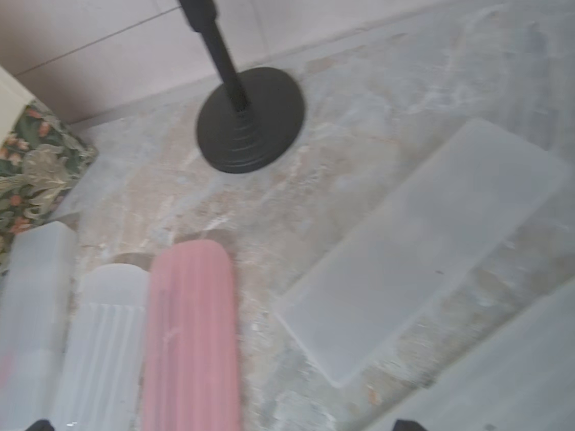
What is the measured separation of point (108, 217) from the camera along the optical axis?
0.370 m

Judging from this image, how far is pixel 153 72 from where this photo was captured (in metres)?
0.402

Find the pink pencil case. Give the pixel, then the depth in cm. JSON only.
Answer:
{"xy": [191, 365], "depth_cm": 26.0}

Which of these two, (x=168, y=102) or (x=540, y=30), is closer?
(x=540, y=30)

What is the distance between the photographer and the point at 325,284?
276mm

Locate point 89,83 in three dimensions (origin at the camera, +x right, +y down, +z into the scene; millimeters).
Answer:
(-247, -154, 398)

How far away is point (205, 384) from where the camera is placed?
0.826ft

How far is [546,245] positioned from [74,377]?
390mm

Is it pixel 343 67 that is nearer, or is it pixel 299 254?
pixel 299 254

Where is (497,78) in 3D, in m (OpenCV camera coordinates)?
(0.169, -0.105, 0.329)

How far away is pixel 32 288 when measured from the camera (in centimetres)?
33.1

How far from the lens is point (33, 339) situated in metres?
0.304

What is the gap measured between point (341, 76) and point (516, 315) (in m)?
0.249

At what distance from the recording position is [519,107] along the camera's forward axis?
0.311m

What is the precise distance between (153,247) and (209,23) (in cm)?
19.7

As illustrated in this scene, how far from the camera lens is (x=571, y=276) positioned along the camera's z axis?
0.821ft
